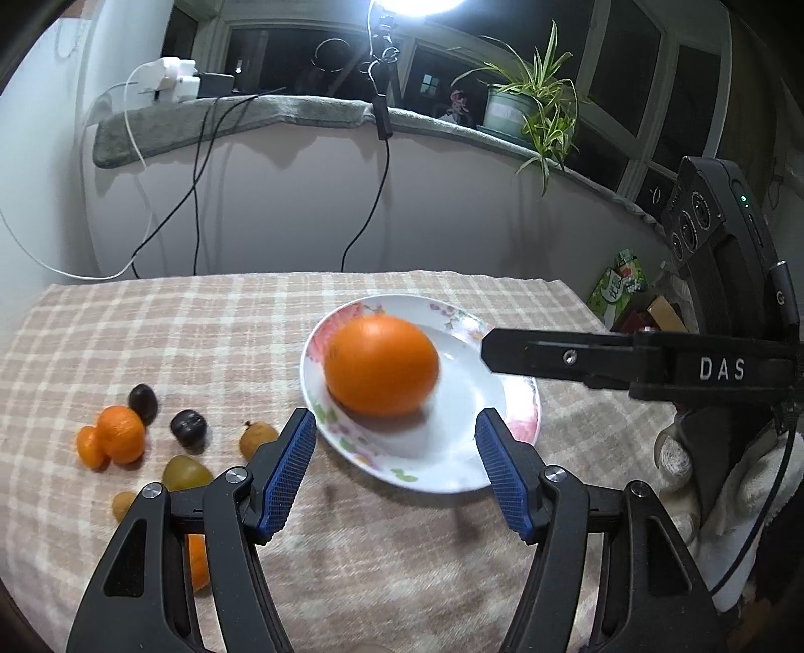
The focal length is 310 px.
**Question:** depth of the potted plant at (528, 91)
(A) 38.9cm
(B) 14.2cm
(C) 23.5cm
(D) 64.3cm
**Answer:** A

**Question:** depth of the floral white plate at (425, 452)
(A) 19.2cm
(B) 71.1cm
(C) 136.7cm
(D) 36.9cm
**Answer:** A

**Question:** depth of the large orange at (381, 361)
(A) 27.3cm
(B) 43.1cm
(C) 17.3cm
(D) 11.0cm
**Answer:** C

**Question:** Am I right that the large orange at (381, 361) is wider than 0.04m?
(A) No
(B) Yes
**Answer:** B

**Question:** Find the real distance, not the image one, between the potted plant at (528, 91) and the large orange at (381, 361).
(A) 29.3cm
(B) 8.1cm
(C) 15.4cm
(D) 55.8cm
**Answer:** D

